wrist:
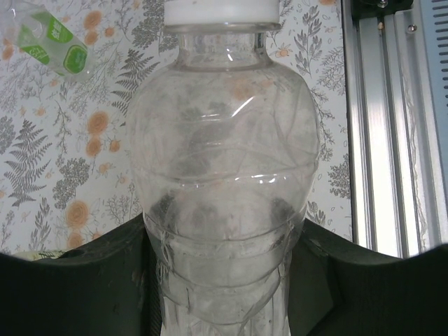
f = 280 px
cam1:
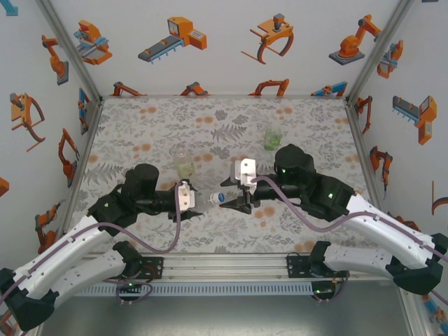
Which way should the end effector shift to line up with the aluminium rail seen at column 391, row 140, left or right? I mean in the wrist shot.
Right.
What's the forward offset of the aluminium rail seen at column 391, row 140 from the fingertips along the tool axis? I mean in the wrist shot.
Approximately 15.1 cm.
